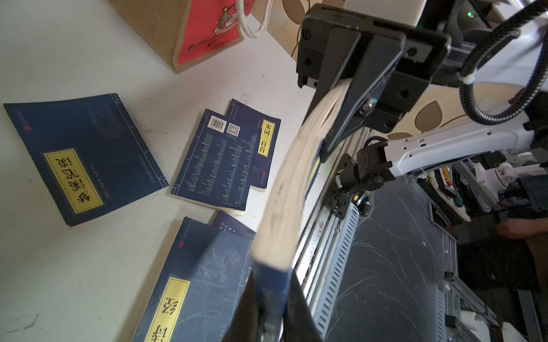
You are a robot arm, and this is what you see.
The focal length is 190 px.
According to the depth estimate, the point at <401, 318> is 46.3 centimeters from the camera.
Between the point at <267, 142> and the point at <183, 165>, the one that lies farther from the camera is the point at <267, 142>.
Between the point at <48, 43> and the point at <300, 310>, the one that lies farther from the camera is the point at <48, 43>.
